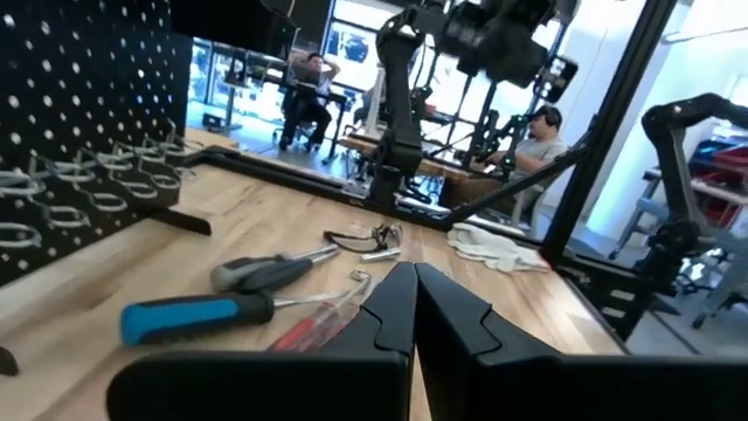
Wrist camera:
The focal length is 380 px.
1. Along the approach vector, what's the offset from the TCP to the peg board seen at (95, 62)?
24 cm.
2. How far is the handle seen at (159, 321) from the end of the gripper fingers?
27 cm.
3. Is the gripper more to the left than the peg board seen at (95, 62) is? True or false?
False.
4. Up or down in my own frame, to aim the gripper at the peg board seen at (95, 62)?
Up.
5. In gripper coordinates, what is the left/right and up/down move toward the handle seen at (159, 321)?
18 cm left and 12 cm down.
